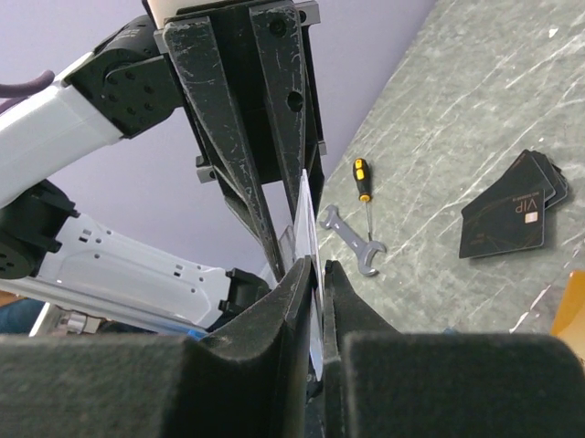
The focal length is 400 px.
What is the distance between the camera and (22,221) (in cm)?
41.1

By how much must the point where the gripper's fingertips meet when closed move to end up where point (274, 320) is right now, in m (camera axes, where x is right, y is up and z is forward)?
(-0.014, -0.004, -0.062)

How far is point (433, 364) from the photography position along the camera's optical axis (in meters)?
0.031

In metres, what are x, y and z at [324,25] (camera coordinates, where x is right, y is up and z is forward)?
(0.058, 0.339, 0.686)

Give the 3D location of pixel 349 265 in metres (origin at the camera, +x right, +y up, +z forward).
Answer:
(0.084, -0.066, 0.568)

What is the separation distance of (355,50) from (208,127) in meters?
0.605

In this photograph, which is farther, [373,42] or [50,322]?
[50,322]

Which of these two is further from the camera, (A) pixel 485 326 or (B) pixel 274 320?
(A) pixel 485 326

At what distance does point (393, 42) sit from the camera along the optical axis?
71.4cm

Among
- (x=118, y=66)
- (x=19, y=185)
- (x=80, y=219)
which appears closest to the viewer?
(x=118, y=66)

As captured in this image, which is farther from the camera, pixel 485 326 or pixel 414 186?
pixel 414 186

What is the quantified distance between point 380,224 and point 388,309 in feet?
0.431

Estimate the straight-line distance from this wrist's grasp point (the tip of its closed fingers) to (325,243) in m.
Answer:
0.514

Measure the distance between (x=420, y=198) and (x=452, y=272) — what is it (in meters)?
0.125

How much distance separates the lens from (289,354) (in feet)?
0.240

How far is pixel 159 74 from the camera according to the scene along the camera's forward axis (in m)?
0.267

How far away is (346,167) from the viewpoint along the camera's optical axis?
0.714 metres

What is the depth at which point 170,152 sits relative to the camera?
29.19 inches

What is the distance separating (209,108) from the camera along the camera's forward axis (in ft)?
0.609

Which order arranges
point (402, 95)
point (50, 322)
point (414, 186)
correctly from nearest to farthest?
1. point (414, 186)
2. point (402, 95)
3. point (50, 322)

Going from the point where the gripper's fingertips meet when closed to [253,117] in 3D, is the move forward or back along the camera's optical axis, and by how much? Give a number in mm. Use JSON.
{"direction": "forward", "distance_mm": 47}

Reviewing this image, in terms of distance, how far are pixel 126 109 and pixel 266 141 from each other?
0.142 meters

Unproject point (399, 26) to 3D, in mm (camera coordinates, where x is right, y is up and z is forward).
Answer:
(197, 353, 706)

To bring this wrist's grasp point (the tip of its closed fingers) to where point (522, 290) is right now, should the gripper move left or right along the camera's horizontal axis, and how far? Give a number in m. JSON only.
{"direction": "right", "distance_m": 0.179}

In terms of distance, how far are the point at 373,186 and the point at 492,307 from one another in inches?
11.93

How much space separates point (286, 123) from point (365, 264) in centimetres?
36.3

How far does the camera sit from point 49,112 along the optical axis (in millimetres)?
307
